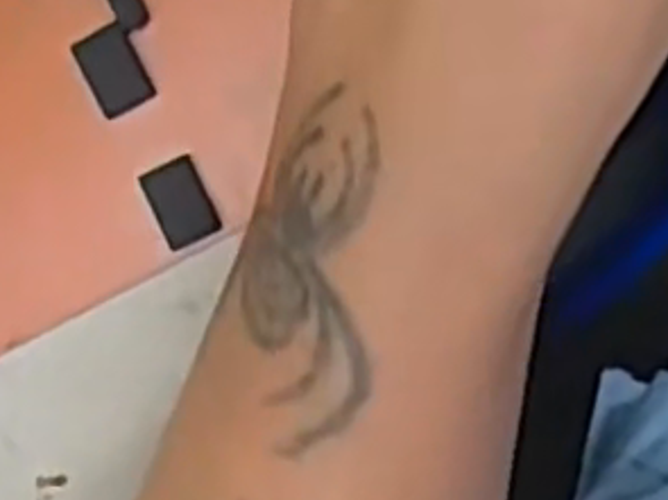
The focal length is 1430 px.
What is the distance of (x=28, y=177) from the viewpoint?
0.260 meters

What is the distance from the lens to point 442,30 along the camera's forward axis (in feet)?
0.630

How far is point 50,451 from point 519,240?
114 millimetres

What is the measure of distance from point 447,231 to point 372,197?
0.036 ft

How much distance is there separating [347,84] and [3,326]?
0.098 meters

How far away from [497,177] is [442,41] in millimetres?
19

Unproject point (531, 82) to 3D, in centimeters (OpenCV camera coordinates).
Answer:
(2.5, -2.2, 18.9)

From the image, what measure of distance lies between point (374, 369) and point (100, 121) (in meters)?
0.083

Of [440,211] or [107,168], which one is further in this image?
[107,168]

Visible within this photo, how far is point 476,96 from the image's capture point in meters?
0.191

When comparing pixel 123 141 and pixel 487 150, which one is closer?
pixel 487 150

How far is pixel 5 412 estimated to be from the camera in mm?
268

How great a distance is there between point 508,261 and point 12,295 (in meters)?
0.107

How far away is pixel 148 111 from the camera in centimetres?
26.0

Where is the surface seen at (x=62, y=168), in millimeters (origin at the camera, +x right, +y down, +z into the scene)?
(-50, -15, 259)

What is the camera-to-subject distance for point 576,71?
188 millimetres

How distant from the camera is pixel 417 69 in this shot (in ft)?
0.637

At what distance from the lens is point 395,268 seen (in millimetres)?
198

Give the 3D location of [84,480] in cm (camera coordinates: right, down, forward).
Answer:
(-4.7, 4.4, 27.1)

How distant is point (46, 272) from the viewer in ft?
0.862

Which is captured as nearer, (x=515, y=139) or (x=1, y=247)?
(x=515, y=139)
